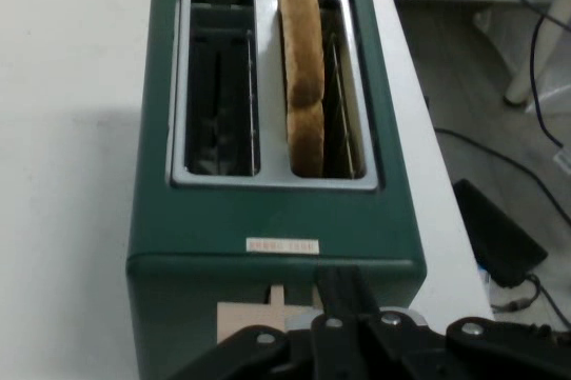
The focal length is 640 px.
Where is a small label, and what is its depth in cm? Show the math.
Position in the image: (256, 245)
Endpoints: (246, 245), (318, 247)
Apparent span = √((318 − 246)² + (247 − 245)²) = 72 px
Physical span ≈ 3.0 cm
Depth = focal length × physical span ÷ apparent span = 640 × 3.0 ÷ 72 = 26.7 cm
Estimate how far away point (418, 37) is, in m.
1.435
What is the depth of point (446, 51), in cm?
141.1
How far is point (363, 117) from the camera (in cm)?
31.2
